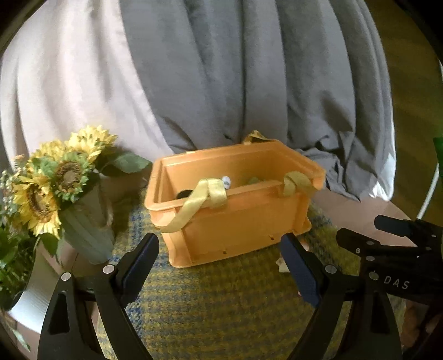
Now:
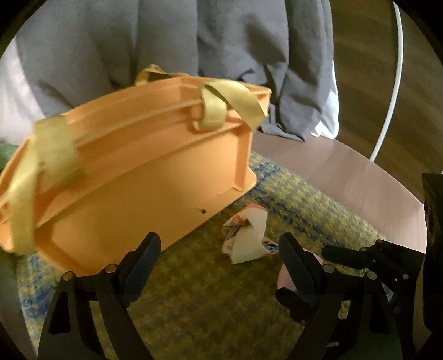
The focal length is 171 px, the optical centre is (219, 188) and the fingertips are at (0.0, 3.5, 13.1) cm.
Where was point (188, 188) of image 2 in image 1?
[266, 223]
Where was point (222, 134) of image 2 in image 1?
[291, 198]
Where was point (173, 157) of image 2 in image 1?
[263, 206]
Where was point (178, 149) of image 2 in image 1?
[266, 204]
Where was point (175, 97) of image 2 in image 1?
[269, 157]
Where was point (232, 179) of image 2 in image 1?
[294, 224]
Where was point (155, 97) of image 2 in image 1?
[256, 155]
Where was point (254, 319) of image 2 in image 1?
[277, 306]
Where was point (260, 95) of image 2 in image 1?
[318, 176]
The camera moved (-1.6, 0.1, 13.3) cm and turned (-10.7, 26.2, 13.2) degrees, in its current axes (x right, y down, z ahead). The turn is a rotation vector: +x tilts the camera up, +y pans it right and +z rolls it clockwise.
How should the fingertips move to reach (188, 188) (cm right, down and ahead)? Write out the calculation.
In image 1: (266, 223)
Lens distortion: small
With the camera's turn undone = (266, 223) rotated by (10.7, -26.2, -13.2) degrees = (189, 188)
Shift in x = 189 - 188 = 1 px, too small to triangulate
Depth ≈ 16.5 cm
Right of the camera = (x - centre x) × depth / focal length = (188 - 219) × 16.5 / 171 = -3.0 cm
Down from the camera = (y - centre y) × depth / focal length = (188 - 188) × 16.5 / 171 = 0.0 cm
Offset = (right, down, depth) - fingertips = (-3.0, 0.0, 16.5) - (0.0, 3.5, 13.1) = (-3.0, -3.5, 3.4) cm
Between the fingers? no
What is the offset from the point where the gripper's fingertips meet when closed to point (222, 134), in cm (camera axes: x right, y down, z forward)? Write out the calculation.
In image 1: (291, 198)
Lens distortion: too large to triangulate
Depth ≈ 15.7 cm
Right of the camera ≈ 0.2 cm
Down from the camera ≈ -5.1 cm
Offset = (right, down, depth) - fingertips = (0.2, -5.1, 15.7) - (0.0, 3.5, 13.1) = (0.2, -8.6, 2.6) cm
Between the fingers? no
